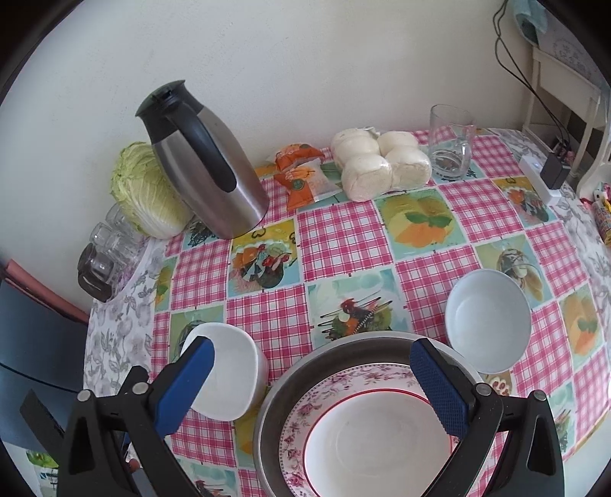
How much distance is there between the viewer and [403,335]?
197 mm

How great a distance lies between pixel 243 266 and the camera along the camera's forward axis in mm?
354

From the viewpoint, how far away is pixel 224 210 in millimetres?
343

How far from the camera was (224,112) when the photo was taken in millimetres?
368

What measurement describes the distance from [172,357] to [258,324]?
164 millimetres

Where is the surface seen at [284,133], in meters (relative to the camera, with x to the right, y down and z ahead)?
(-0.054, -0.288, 0.438)

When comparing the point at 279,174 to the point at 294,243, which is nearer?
the point at 294,243

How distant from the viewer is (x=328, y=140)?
1.523ft

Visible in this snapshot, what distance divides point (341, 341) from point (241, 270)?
0.673 ft

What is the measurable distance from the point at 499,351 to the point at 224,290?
0.378m

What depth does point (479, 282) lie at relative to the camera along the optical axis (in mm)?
211

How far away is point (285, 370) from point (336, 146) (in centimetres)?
34.4

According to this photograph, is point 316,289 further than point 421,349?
Yes

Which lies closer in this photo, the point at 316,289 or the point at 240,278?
the point at 316,289

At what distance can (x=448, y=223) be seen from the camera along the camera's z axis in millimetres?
295

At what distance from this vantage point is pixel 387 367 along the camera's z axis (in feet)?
0.624

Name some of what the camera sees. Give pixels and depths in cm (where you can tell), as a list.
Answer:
- round white bowl (489, 319): 20.6 cm
- steel thermos jug (206, 161): 22.4 cm
- metal basin (306, 369): 20.8 cm
- floral plate (302, 413): 19.5 cm
- red-rimmed white plate (374, 444): 17.4 cm
- glass mug (451, 138)

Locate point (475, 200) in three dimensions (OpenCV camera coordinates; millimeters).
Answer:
(269, -111, 300)
